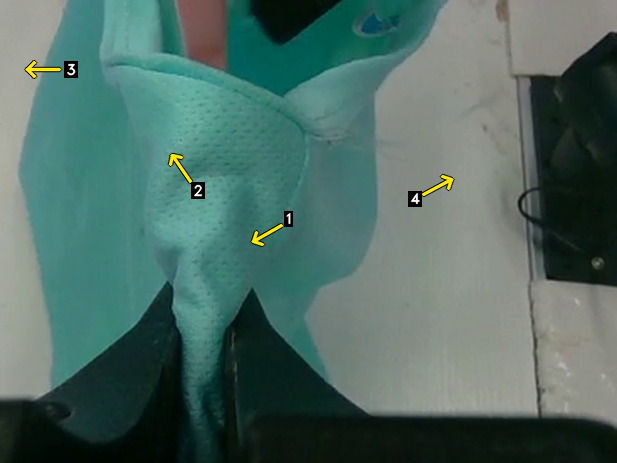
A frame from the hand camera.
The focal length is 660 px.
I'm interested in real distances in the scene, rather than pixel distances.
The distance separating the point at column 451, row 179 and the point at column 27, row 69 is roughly 16.5 inches.
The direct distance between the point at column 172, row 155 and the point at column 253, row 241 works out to 0.8 inches.
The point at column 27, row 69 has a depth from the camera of 24.3 inches.
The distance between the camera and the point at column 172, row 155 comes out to 4.2 inches.
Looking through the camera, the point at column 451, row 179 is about 23.1 inches away.
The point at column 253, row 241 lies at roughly 4.4 inches from the camera.
